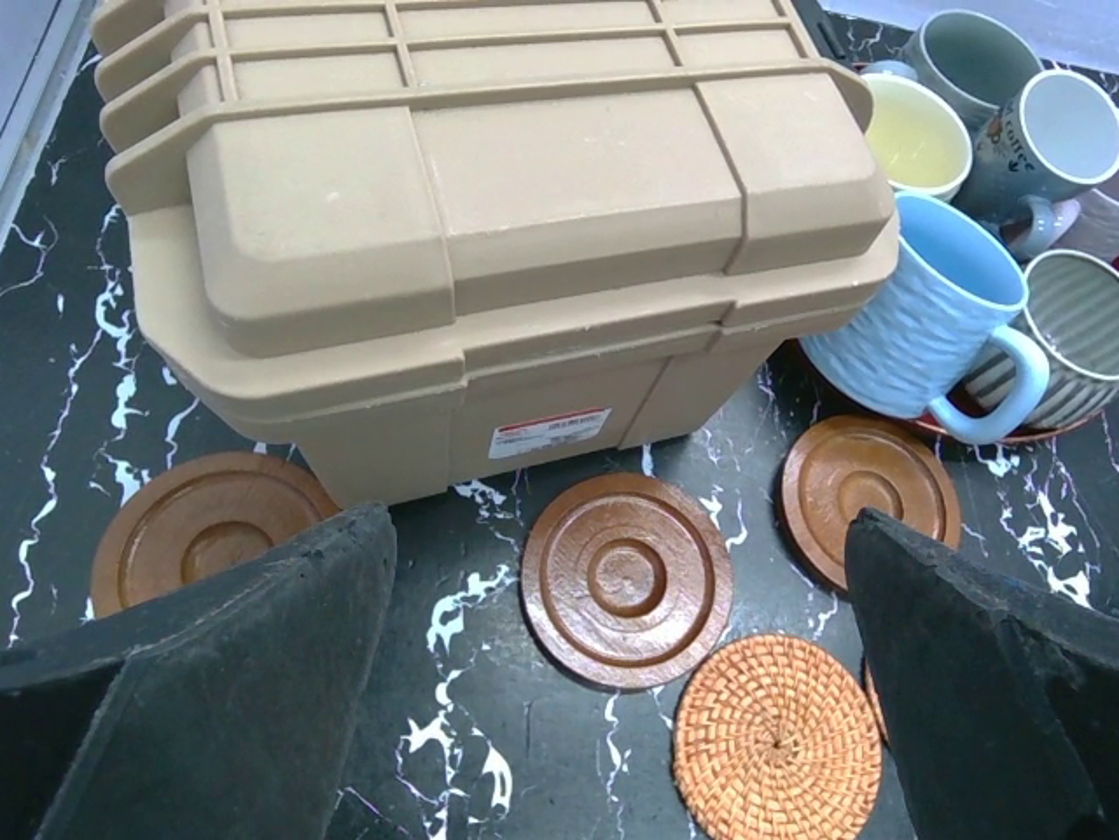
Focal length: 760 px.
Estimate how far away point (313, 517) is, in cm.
36.4
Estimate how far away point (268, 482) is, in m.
0.366
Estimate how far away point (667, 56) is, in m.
0.237
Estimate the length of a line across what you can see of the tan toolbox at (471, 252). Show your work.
Actual size ≈ 23.8 cm
Edge pixels: (132, 252), (896, 252)
Size in the image = 896 − 132 = 764 px
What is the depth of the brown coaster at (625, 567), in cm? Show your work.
Actual size ≈ 10.8 cm
Edge pixels: (626, 475), (626, 688)
Size in the image = 688 − 475 = 213 px
Distance from the camera = focal length × actual size ÷ size in the image = 760 × 10.8 ÷ 213 = 38.5 cm
